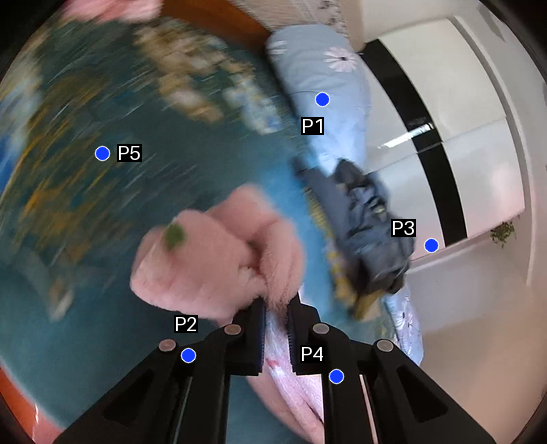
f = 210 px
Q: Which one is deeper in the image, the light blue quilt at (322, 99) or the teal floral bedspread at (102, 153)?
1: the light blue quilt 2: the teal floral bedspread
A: 1
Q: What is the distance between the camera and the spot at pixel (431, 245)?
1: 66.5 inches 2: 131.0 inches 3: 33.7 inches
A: 1
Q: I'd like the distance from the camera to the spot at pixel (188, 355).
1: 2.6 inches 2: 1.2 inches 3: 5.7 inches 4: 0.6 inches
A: 1
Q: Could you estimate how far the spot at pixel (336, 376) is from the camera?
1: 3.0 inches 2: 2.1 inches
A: 2
